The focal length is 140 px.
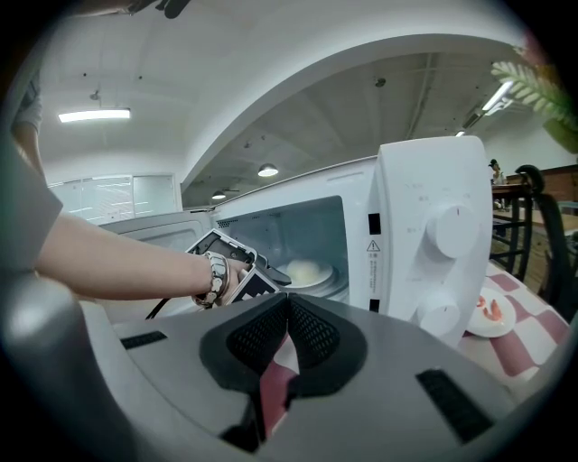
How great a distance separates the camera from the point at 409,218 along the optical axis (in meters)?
0.087

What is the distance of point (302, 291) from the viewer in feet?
0.889

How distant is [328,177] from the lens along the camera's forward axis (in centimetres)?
14.6

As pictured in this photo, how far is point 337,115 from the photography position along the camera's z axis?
9.099 ft

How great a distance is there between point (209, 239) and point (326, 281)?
0.247 m

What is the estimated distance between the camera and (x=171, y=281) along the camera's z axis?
4.00 inches

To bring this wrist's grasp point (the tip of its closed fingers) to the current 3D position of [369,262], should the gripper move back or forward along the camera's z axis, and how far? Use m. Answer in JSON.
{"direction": "forward", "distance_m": 0.030}

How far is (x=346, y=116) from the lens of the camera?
280.0cm

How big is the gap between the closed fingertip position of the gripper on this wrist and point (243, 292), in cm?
5.2

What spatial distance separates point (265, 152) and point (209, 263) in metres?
4.618

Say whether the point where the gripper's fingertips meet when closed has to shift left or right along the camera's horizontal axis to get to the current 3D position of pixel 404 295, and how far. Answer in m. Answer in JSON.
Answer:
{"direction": "right", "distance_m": 0.111}

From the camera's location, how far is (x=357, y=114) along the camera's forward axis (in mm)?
2666

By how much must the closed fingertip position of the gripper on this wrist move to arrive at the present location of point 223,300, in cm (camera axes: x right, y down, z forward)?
(-6.8, 2.8, 2.9)

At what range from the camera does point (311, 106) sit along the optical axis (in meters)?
2.419

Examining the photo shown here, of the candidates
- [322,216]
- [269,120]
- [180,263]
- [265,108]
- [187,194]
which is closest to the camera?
[180,263]

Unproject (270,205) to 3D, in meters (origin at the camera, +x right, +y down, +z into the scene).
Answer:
(-0.028, -0.036, 0.199)

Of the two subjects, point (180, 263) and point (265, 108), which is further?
point (265, 108)

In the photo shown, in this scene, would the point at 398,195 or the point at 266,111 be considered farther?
the point at 266,111

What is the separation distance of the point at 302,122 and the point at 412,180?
13.029ft

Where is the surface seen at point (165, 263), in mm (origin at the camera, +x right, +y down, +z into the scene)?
(-118, 33, 102)

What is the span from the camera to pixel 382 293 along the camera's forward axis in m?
0.127

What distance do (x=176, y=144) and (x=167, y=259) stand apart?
3.910 meters

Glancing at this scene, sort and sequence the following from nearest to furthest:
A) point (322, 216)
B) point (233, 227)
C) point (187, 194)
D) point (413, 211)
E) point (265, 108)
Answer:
1. point (413, 211)
2. point (233, 227)
3. point (322, 216)
4. point (265, 108)
5. point (187, 194)

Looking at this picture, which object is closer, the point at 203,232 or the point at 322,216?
the point at 203,232

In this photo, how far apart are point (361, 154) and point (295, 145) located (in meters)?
2.523

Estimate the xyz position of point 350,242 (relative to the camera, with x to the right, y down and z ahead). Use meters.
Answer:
(0.070, 0.014, 0.146)

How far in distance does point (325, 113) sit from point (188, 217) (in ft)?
12.729
